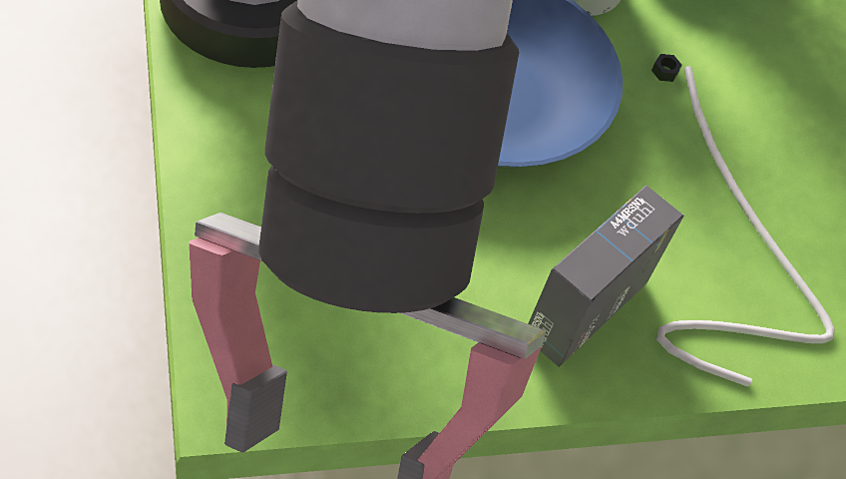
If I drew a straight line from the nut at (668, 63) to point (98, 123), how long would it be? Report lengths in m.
0.873 m
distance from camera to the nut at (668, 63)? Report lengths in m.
0.886 m
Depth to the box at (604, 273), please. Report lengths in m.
0.701 m
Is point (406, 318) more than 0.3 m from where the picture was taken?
yes
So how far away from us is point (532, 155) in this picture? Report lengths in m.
0.813 m
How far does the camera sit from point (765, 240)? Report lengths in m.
0.816 m
